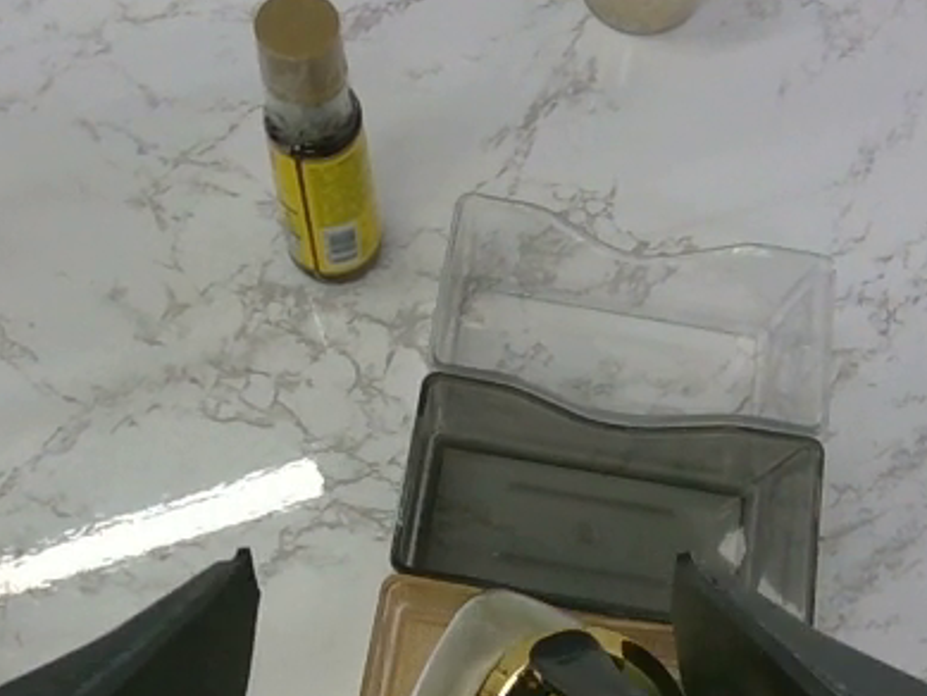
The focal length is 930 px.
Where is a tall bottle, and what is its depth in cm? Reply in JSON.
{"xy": [315, 125], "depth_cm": 33.1}
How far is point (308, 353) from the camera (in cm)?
43.3
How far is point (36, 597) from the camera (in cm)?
39.9
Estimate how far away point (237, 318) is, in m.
0.436
